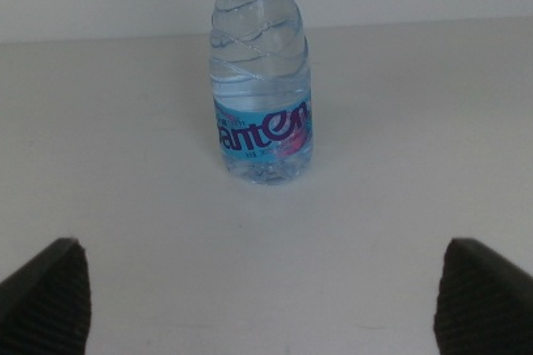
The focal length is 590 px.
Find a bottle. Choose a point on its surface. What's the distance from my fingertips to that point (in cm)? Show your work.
Where the fingertips would meet: at (267, 277), depth ≈ 11.9 cm
Bottle: at (258, 39), depth ≈ 34.8 cm
Forward = object depth − fingertip depth = 34.8 − 11.9 = 22.9 cm
Right of the fingertips ≈ 0.7 cm
Down from the fingertips ≈ -7.9 cm
Straight-line distance = √(forward² + right² + down²) = √(22.9² + 0.7² + (-7.9)²) = 24.2 cm
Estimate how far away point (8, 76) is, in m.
0.609
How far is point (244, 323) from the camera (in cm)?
31.1
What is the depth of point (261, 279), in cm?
33.5
